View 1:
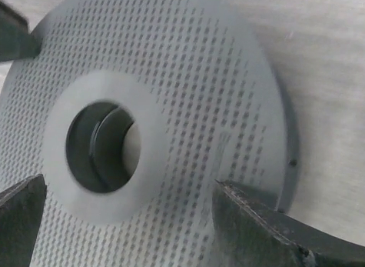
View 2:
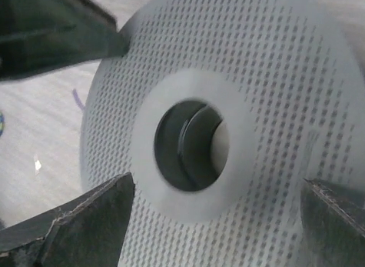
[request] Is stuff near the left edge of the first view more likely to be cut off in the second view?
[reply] no
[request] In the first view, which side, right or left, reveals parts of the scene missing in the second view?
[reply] right
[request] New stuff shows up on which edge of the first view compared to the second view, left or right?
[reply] right
